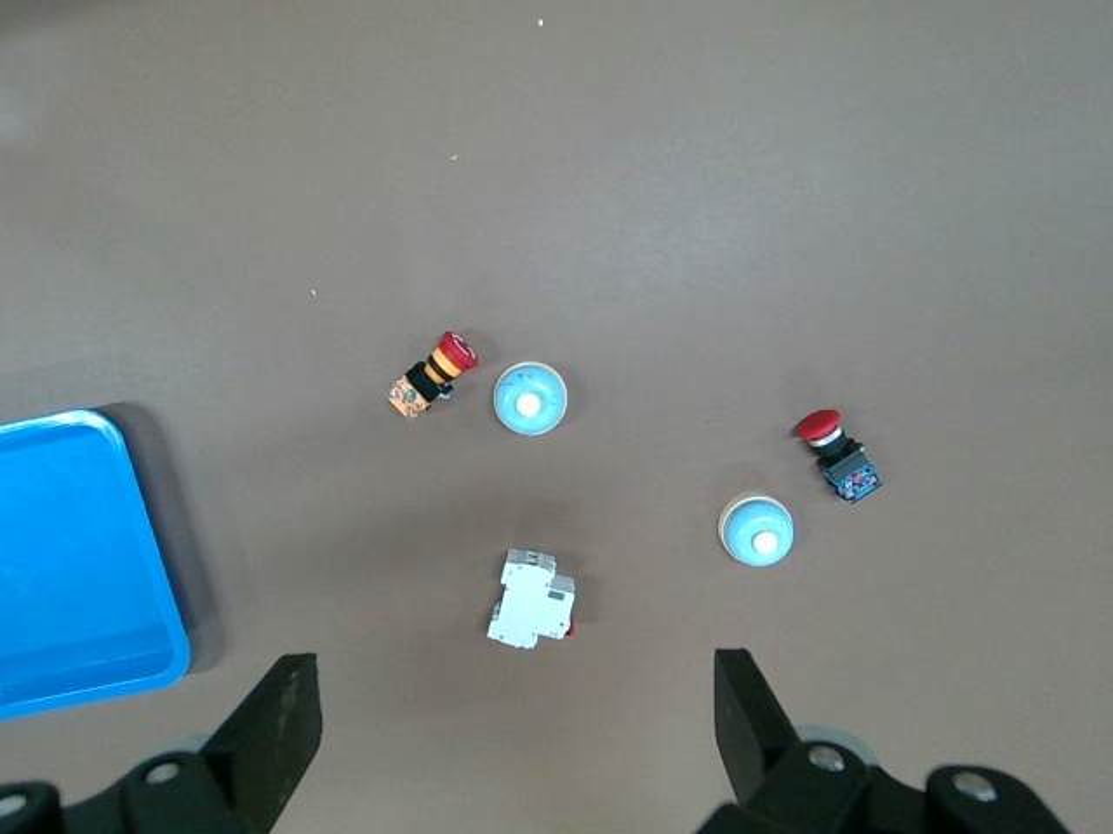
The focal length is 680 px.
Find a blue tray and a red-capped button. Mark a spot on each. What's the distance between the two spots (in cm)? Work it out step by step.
Blue tray: pixel (91, 624), depth ≈ 63.3 cm
Red-capped button: pixel (821, 424), depth ≈ 56.2 cm
Difference across the image ≈ 69.1 cm
Depth difference = 63.3 - 56.2 = 7.1 cm
Total distance = √(difference across the image² + depth difference²) = √(69.1² + 7.1²) = 69.5 cm
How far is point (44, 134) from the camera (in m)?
0.565
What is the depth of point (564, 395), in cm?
56.6
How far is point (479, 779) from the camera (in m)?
0.655
